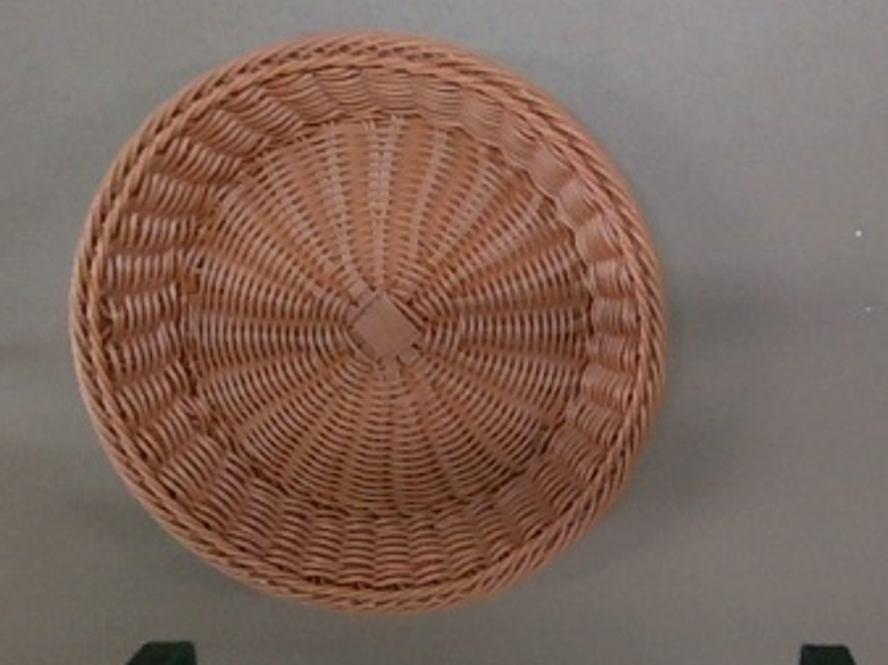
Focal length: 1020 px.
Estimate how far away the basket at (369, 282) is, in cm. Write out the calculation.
True span ~ 28.9 cm
Edge pixels: (72, 323), (663, 323)
Span in pixels = 663 - 72 = 591 px
Depth = focal length * true span / span in pixels = 1020 * 28.9 / 591 = 49.9 cm
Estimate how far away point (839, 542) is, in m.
0.595
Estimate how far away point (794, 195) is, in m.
0.549
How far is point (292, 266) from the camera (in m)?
0.537
